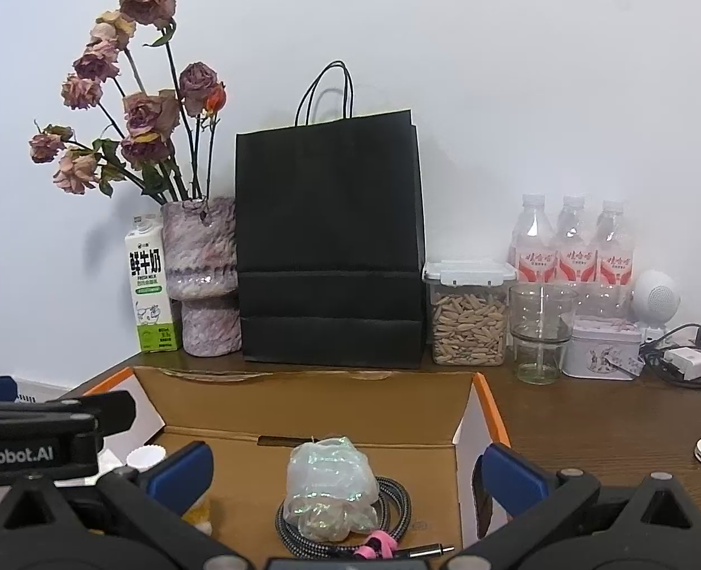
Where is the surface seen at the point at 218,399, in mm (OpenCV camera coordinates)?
(-126, 106, 369)

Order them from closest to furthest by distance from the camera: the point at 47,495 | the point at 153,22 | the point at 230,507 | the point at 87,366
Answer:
the point at 47,495, the point at 230,507, the point at 153,22, the point at 87,366

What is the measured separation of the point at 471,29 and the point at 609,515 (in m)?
0.679

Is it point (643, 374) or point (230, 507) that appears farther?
point (643, 374)

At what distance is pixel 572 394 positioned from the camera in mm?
427

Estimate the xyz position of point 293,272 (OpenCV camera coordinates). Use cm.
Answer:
(-7.8, -1.7, 56.9)

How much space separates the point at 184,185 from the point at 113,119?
1.172 feet

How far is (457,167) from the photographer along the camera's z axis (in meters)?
0.600

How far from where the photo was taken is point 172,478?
3.80 inches

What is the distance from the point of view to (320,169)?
53.9 centimetres

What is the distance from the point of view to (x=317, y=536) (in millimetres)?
215

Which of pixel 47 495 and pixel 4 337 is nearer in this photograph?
pixel 47 495

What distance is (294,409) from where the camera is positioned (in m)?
0.357

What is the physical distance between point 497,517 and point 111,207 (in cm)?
88.3

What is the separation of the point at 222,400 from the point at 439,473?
20.9cm

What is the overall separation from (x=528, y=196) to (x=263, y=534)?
528 millimetres

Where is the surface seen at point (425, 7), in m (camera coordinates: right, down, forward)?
(0.119, -0.458, 0.558)

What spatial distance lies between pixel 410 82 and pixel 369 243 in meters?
0.282

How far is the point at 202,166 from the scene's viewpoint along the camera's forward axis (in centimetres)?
63.2

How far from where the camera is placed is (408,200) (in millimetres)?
506

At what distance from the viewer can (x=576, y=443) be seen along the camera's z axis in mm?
324

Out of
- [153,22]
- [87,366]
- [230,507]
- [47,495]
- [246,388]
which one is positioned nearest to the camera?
[47,495]

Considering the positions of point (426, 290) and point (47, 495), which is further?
point (426, 290)
